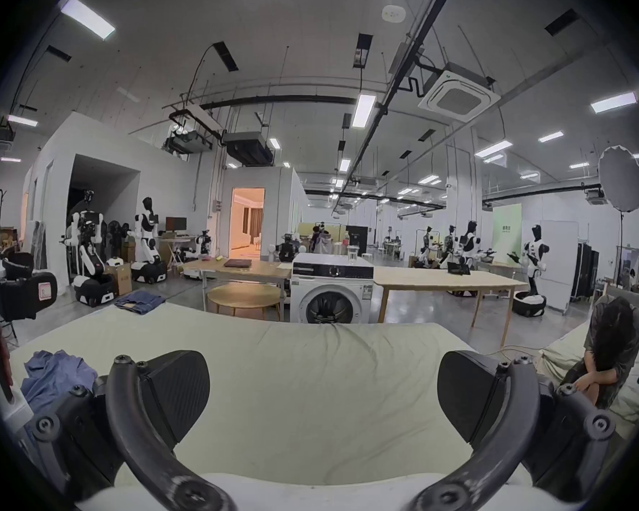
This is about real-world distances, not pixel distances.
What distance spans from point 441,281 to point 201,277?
3903 mm

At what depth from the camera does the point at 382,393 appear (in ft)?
1.729

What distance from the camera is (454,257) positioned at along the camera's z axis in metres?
4.462

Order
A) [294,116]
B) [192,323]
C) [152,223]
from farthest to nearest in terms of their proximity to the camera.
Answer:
[294,116], [152,223], [192,323]

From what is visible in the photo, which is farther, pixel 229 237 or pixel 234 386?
pixel 229 237

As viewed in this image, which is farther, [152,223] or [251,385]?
[152,223]

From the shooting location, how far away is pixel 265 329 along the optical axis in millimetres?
947

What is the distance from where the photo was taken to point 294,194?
21.814 ft

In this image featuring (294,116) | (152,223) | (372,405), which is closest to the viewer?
(372,405)

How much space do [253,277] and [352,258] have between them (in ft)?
2.479

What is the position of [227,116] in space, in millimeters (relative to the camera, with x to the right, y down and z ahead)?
(-2754, -4102, 4748)

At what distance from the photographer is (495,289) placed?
136.4 centimetres

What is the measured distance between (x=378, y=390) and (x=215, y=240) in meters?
6.489

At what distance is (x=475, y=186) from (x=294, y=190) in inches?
240.80

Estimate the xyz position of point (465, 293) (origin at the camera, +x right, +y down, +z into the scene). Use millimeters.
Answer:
(2967, 780, 3412)

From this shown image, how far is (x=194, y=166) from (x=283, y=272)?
5939 millimetres

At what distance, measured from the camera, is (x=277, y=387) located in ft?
1.781

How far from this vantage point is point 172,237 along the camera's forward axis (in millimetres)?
4117

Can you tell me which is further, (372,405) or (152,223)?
(152,223)

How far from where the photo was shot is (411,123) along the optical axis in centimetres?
564.2

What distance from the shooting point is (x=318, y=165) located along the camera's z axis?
8.518 m

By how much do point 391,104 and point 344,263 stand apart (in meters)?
6.014

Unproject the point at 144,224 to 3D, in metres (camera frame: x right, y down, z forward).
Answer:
(-3.125, -0.542, 2.749)
